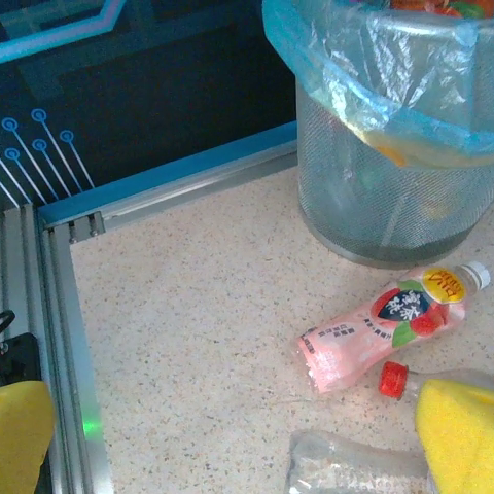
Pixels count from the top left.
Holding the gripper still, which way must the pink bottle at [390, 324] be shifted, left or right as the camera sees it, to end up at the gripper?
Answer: Left
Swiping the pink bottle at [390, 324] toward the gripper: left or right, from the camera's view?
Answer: Left
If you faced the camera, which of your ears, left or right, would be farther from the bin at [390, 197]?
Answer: Right
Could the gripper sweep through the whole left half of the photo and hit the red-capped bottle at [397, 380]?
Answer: No
